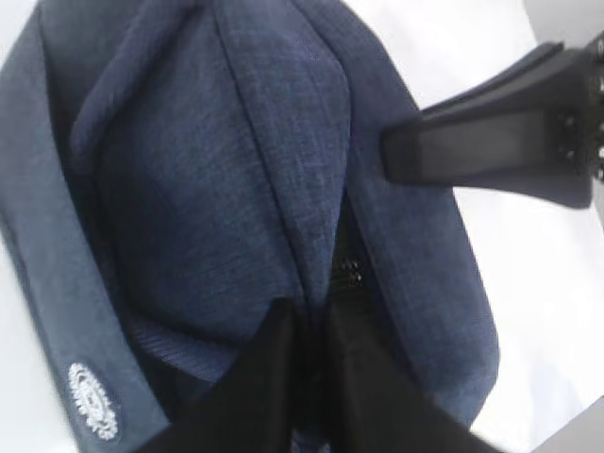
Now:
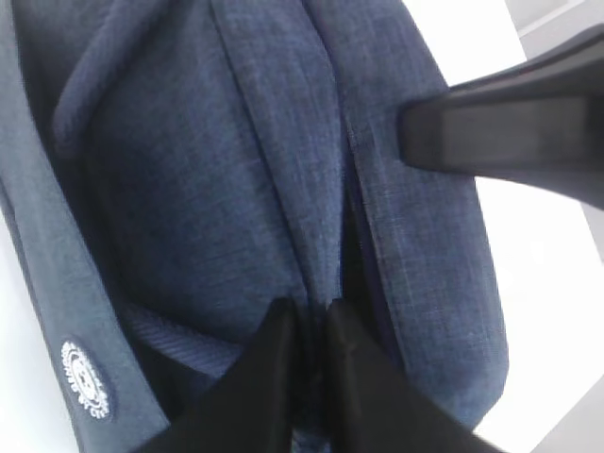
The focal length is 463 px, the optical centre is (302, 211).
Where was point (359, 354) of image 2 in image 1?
on the gripper
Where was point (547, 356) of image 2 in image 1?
[562, 356]
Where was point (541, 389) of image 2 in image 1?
[554, 385]
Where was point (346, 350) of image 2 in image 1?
on the gripper
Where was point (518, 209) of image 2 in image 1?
[538, 218]
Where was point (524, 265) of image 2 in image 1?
[542, 270]
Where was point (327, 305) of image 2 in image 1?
moved
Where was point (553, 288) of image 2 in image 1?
[570, 294]
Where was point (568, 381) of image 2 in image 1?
[582, 383]
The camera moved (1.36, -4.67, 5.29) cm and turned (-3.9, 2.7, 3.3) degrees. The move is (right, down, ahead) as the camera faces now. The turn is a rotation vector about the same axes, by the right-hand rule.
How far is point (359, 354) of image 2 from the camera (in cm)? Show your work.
Same point in image 1: it moves with the camera, so can't triangulate
Estimated depth: about 9.0 cm
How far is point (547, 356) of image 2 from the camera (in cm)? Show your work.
Same point in image 1: (562, 356)
Lens distortion: small
Without the rotation = (562, 356) rotated by (3.9, -2.7, -3.3) degrees = (536, 305)
Parallax in y = 305 - 356 = -51 px
Pixels from centre = 305 - 211 = 94 px
Depth = (focal length * move down - pixels from centre * move ahead) / parallax = (463 * (-4.67) - 94 * 5.29) / (-51) = (-2162.21 - 497.26) / (-51) = -2659.47 / (-51) = 52.1 cm
